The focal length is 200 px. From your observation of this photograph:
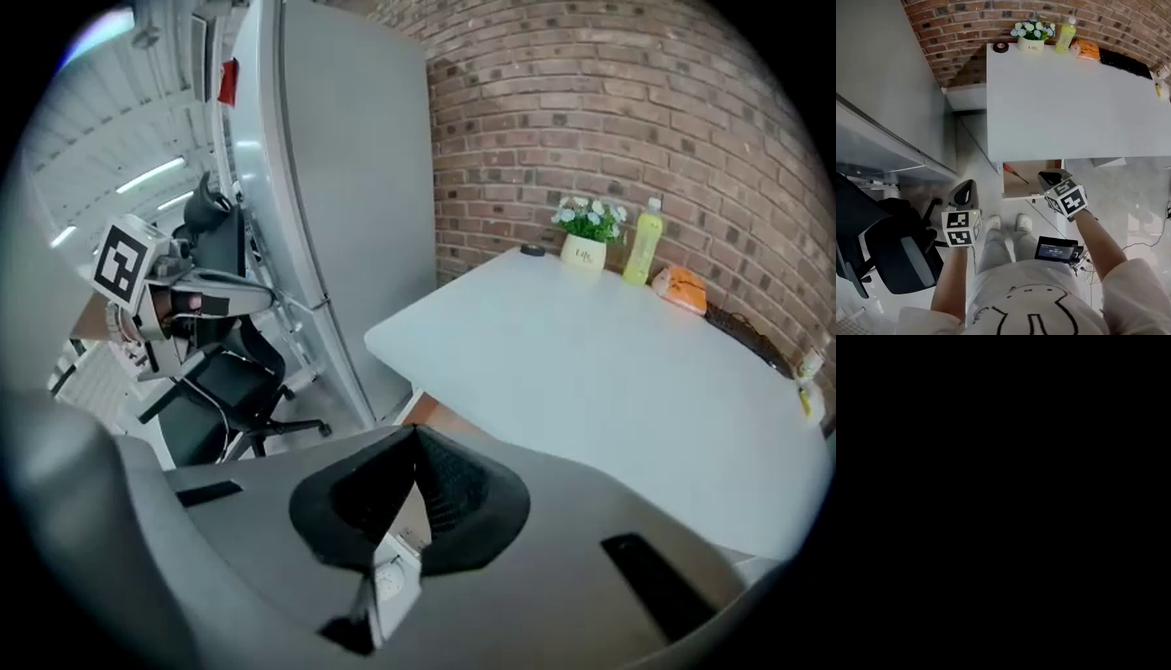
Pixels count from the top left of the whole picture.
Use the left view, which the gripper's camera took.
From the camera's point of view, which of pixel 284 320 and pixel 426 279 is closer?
pixel 426 279

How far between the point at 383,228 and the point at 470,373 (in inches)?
20.13

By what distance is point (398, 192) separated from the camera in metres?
0.53

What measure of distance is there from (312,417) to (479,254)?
1131 mm

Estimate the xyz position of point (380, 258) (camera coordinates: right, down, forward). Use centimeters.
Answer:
(-11.2, -22.4, 57.9)

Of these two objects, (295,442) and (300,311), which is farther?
(295,442)

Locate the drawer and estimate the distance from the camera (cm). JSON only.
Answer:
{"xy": [437, 417], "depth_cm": 40.1}

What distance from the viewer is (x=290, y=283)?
1.536 ft

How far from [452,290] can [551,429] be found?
266 millimetres

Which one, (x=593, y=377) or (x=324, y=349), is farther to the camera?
(x=324, y=349)

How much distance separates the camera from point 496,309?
0.968 feet

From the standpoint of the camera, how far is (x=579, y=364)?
194 mm

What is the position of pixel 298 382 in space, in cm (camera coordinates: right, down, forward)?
(-75.9, 32.7, 113.0)

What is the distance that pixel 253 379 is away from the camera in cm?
55.5

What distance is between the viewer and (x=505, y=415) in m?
0.16

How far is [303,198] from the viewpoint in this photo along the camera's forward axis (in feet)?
1.13

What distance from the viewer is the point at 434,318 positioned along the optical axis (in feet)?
0.94

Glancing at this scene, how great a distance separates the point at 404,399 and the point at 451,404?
88.1 centimetres
